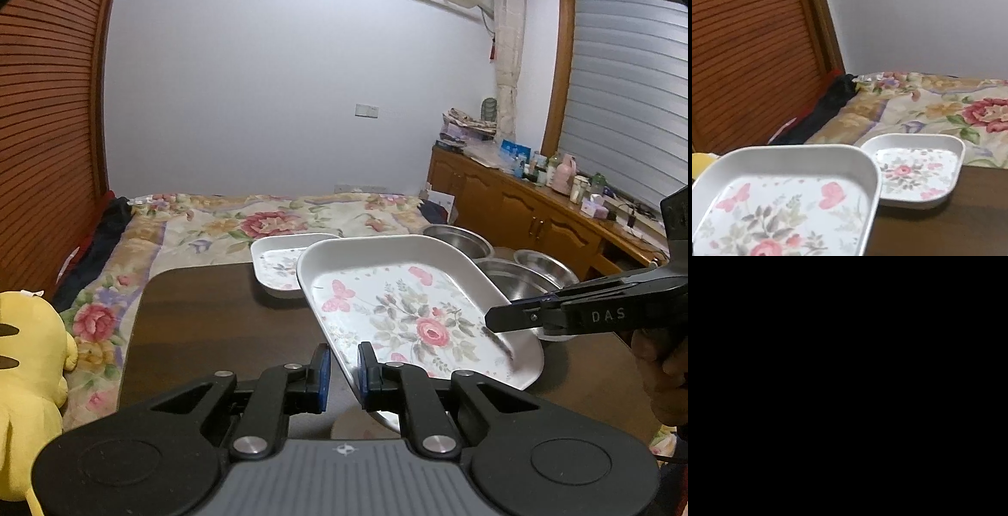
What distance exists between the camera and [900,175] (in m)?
0.40

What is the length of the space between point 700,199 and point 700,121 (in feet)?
2.45

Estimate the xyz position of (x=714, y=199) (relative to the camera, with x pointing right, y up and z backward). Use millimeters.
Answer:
(-92, -46, -204)

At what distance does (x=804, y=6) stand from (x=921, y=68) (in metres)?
1.11

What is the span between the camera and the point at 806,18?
127.0cm

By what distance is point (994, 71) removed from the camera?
1903 millimetres

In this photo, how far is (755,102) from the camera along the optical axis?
1053mm

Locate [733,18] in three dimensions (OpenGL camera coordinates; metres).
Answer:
(-0.364, 0.364, -0.958)

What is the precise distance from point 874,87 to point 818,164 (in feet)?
3.83

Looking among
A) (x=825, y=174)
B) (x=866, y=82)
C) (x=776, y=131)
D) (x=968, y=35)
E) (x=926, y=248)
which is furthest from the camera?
(x=968, y=35)

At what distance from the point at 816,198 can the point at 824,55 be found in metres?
1.22

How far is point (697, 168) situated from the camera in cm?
71.5

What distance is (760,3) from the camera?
105.6 centimetres

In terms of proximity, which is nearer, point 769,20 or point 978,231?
point 978,231

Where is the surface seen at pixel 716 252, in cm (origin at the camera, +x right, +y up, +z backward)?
(-8.5, -7.6, -18.1)

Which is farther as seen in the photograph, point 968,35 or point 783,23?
point 968,35

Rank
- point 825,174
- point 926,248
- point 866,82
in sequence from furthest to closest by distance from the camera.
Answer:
point 866,82
point 926,248
point 825,174

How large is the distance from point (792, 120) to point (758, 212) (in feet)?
3.32

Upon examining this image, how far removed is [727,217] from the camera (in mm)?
203

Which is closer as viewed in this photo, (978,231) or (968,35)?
(978,231)

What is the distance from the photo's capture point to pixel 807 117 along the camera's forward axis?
118.4cm

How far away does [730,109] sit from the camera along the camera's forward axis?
96.2 centimetres

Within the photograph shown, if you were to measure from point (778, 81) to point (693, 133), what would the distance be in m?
0.40
